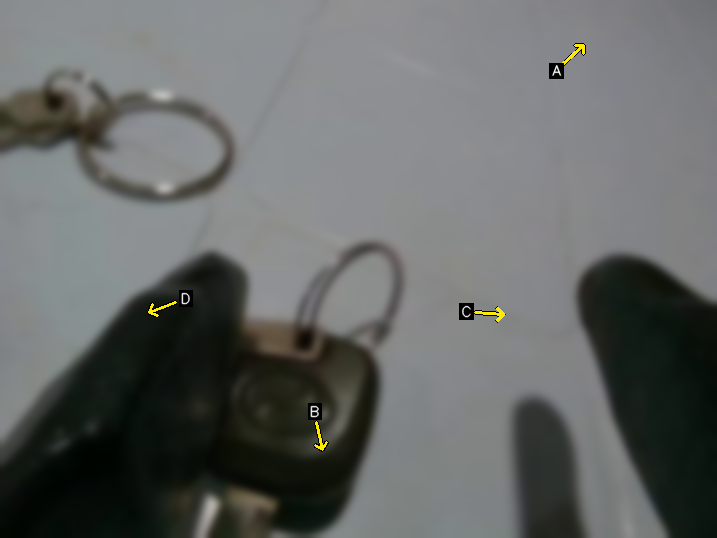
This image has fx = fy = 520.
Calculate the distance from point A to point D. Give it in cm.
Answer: 31.0 cm
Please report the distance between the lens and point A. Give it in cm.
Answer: 29.8 cm
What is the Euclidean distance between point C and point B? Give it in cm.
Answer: 7.5 cm
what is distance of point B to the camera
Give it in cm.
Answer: 9.7 cm
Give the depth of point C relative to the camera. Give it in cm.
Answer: 15.1 cm
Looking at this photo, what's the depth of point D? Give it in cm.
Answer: 7.2 cm
